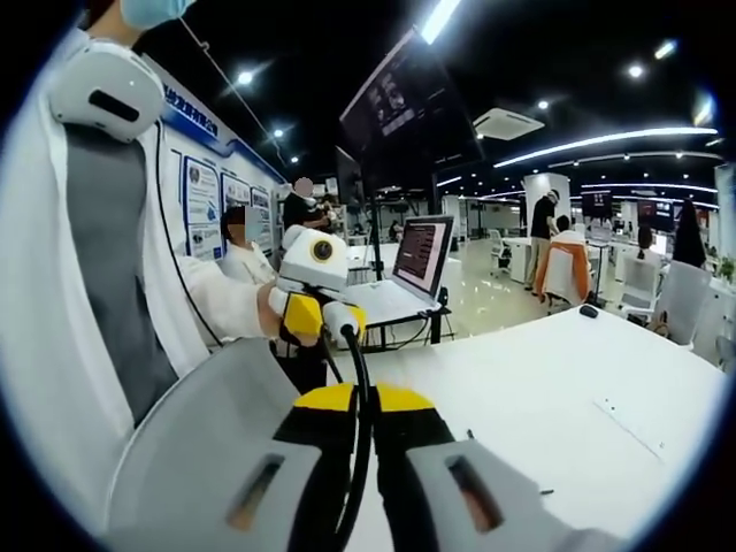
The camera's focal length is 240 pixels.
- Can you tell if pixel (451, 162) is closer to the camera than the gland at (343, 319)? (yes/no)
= No
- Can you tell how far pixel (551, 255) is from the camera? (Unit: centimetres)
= 203.1
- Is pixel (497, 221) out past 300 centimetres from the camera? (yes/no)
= Yes
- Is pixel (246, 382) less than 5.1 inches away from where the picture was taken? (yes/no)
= No
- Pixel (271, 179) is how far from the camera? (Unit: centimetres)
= 374.0
